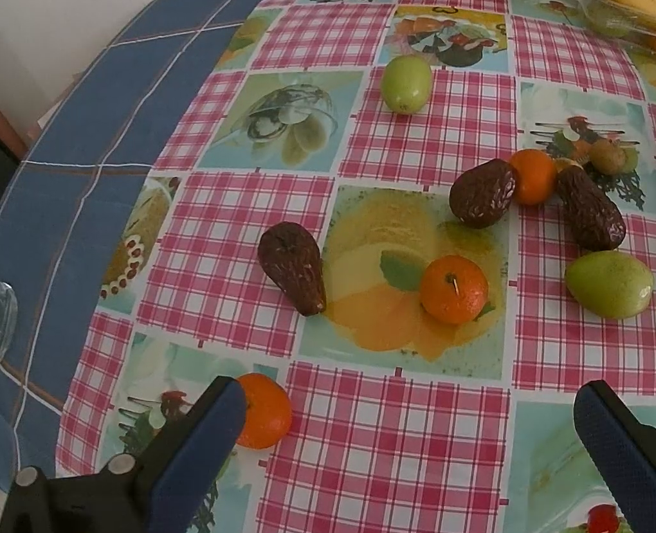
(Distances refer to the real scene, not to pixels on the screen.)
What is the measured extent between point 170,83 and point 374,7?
0.231 metres

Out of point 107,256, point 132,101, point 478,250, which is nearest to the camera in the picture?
point 478,250

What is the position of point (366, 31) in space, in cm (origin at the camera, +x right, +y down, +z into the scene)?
(2.8, -22.3, 32.8)

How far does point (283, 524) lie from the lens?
17.5 cm

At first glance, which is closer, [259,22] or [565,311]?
[565,311]

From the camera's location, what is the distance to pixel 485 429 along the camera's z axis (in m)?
0.177

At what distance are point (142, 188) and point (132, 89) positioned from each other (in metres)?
0.176

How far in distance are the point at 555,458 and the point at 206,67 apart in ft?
1.451

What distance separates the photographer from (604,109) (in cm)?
24.1

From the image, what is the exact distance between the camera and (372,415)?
19.5 centimetres

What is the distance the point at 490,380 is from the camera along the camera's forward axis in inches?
7.38

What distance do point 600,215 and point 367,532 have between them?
21.1cm

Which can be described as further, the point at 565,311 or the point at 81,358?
the point at 81,358

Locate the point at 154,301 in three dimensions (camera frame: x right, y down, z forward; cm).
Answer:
(-12.1, 2.4, 25.4)

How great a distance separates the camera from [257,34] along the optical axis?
1.200 ft

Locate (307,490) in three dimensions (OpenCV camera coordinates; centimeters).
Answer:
(-1.5, 11.5, 18.2)

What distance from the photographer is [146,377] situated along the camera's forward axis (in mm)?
232

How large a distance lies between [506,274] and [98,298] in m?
0.288

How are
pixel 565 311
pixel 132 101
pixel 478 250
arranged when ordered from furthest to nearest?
pixel 132 101 → pixel 478 250 → pixel 565 311

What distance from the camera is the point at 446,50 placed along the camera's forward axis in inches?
11.70

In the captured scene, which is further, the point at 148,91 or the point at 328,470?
the point at 148,91

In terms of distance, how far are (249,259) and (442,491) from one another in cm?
17.7

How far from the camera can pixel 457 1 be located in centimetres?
34.2
